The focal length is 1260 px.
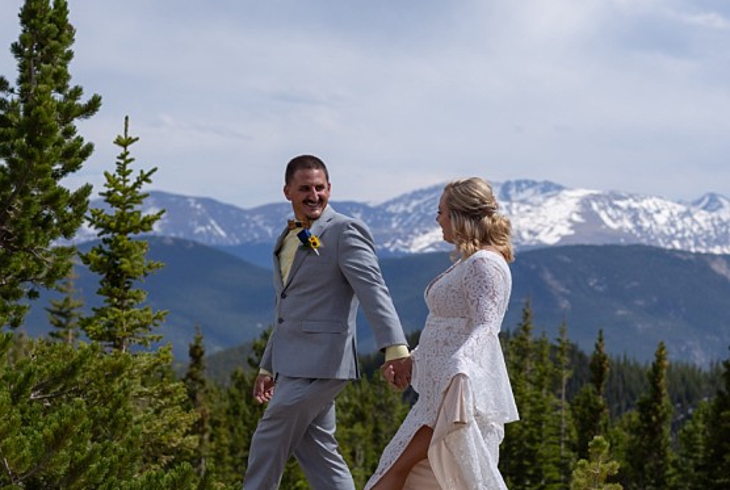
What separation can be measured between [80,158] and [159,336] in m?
15.5

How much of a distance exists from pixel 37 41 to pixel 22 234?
270 cm

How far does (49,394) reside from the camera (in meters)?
12.3

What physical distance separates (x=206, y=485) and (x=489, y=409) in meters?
6.25

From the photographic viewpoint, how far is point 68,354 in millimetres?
12416

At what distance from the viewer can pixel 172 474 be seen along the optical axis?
12189mm

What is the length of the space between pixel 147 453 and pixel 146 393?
28.0 ft

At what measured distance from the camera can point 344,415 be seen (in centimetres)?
7619

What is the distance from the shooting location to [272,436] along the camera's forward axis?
8290mm

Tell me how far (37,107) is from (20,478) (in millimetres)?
4081

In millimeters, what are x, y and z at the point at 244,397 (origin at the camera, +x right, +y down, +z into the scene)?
(-6229, 7914, 65569)

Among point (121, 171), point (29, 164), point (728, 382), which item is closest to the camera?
point (29, 164)

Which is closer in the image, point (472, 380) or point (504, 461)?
point (472, 380)

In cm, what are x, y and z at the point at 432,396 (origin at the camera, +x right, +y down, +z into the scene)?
(41, 92, 765)

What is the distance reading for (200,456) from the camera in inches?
2033

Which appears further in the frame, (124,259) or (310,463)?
(124,259)

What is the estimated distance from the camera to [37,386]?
12.3 meters

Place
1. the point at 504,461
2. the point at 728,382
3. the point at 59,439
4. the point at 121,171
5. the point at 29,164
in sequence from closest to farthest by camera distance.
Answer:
the point at 59,439 → the point at 29,164 → the point at 121,171 → the point at 728,382 → the point at 504,461

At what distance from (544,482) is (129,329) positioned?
1550 inches

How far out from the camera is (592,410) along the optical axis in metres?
65.6

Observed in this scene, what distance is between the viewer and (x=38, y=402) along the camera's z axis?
1218 cm

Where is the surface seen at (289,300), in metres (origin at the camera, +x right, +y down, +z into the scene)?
(-0.50, 0.36, 8.32)

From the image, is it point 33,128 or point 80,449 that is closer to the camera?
point 80,449
